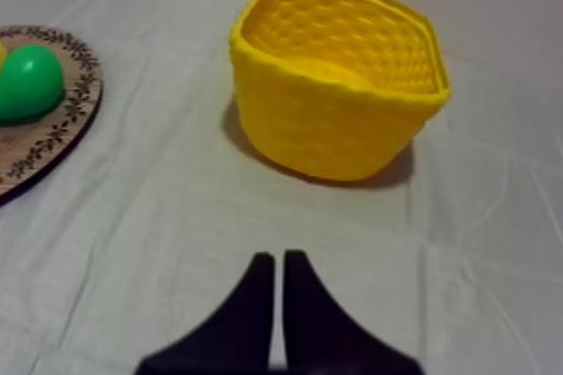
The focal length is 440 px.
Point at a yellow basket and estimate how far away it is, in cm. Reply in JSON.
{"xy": [363, 112], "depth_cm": 30.8}
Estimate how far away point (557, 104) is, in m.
0.615
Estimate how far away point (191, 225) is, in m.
0.318
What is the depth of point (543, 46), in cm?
58.8
